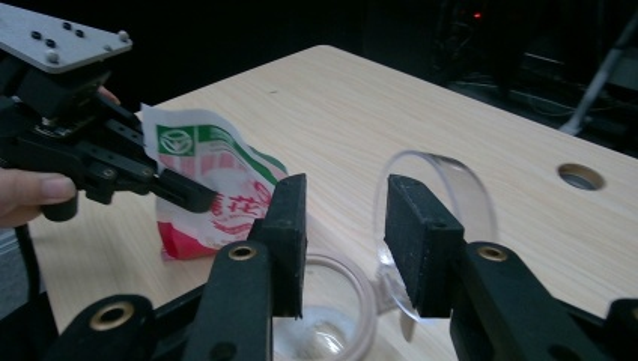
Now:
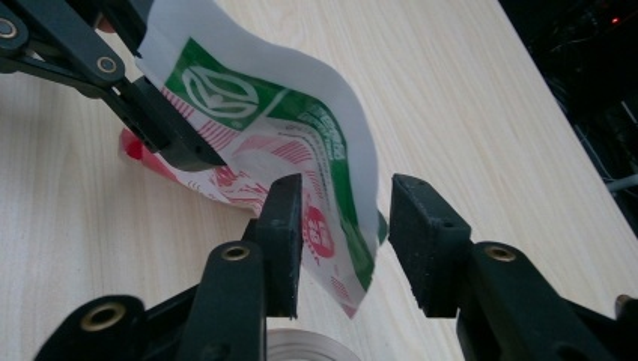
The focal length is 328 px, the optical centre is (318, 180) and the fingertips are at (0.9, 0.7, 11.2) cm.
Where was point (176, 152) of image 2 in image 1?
[192, 201]
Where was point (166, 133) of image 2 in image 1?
[182, 191]
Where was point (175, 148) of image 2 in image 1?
[190, 199]
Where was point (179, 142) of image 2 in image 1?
[191, 192]
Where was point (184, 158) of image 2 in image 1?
[196, 201]
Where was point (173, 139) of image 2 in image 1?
[188, 192]
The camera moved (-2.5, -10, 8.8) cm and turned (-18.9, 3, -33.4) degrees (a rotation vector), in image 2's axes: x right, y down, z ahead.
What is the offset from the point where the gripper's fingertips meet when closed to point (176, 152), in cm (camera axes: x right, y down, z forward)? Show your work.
In image 1: (192, 201)
Lens distortion: small
With the camera's turn undone = (192, 201) rotated by (18.9, -3, 33.4) degrees = (206, 9)
Shift in y = 9 - 152 = -143 px
Pixels from centre = 9 - 180 = -171 px
Depth = (focal length * move down - pixels from centre * move ahead) / shift = (328 * (-10) - (-171) * 8.8) / (-143) = (-3280 - (-1504.8)) / (-143) = -1775.2 / (-143) = 12.4 cm
Right of the camera = (x - centre x) * depth / focal length = (176 - 318) * 12.4 / 328 = -5.4 cm
Down from the camera = (y - centre y) * depth / focal length = (152 - 180) * 12.4 / 328 = -1.1 cm
Offset = (right, down, depth) - fingertips = (-5.4, -1.1, 12.4) - (0.9, 0.7, 11.2) = (-6.3, -1.8, 1.2) cm
Between the fingers? no
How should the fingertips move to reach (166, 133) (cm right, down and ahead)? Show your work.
In image 1: (182, 191)
Lens distortion: small
With the camera's turn undone = (182, 191) rotated by (18.9, -3, 33.4) degrees = (201, -8)
Shift in y = -8 - 133 = -141 px
Pixels from centre = -8 - 180 = -188 px
Depth = (focal length * move down - pixels from centre * move ahead) / shift = (328 * (-10) - (-188) * 8.8) / (-141) = (-3280 - (-1654.4)) / (-141) = -1625.6 / (-141) = 11.5 cm
Right of the camera = (x - centre x) * depth / focal length = (166 - 318) * 11.5 / 328 = -5.3 cm
Down from the camera = (y - centre y) * depth / focal length = (133 - 180) * 11.5 / 328 = -1.6 cm
Offset = (right, down, depth) - fingertips = (-5.3, -1.6, 11.5) - (0.9, 0.7, 11.2) = (-6.2, -2.3, 0.3) cm
Between the fingers? no
